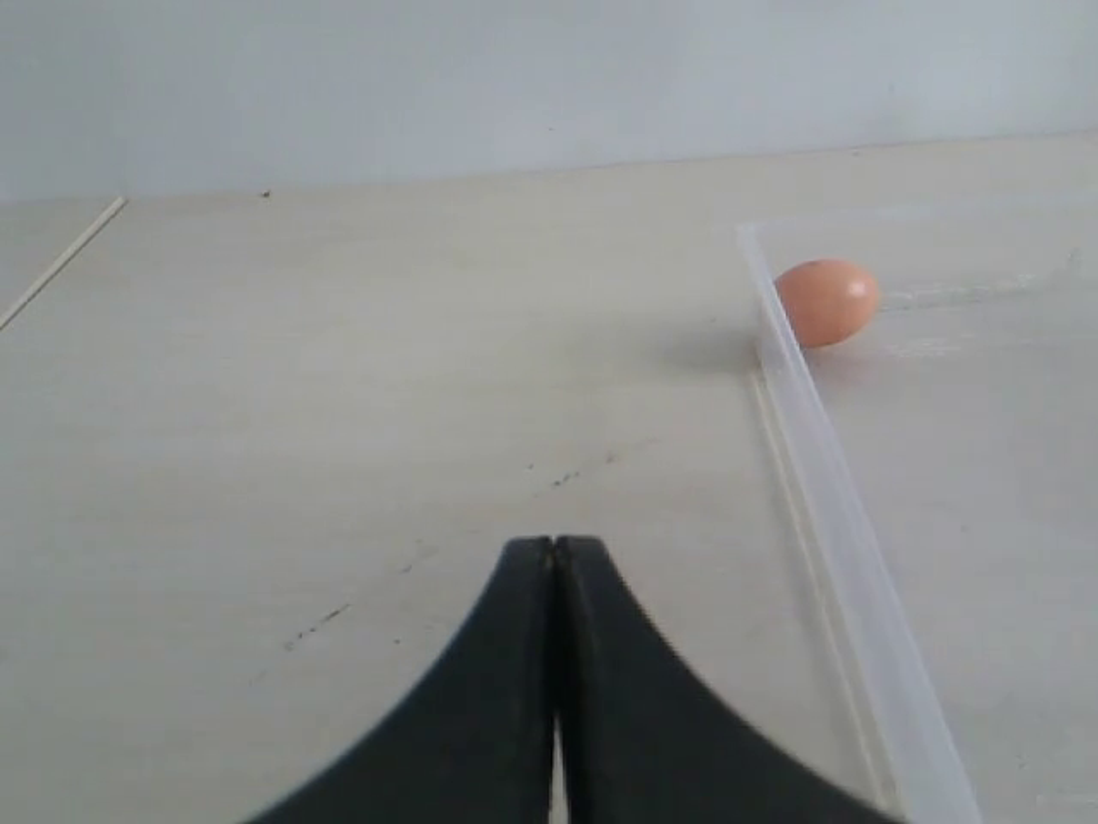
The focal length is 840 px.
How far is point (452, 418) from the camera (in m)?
0.370
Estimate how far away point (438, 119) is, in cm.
55.4
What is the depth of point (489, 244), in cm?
49.9
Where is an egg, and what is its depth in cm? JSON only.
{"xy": [829, 296], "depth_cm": 36.2}
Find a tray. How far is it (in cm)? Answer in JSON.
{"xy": [939, 430], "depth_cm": 33.7}
